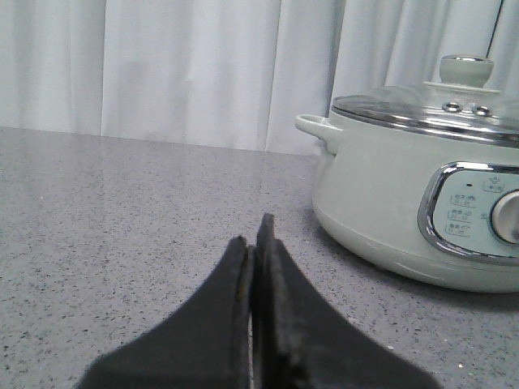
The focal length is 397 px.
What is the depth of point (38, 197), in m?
0.45
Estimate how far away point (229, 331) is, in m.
0.07
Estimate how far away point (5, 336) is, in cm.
23.6
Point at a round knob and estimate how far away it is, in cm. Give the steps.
Position in the image: (466, 70)
Opposite edges: (464, 86), (467, 56)
Span in the image = √((467 - 464)² + (86 - 56)²) = 30 px
True span ≈ 2.7 cm
Depth = focal length · true span / span in the image = 397 · 2.7 / 30 = 35.7 cm
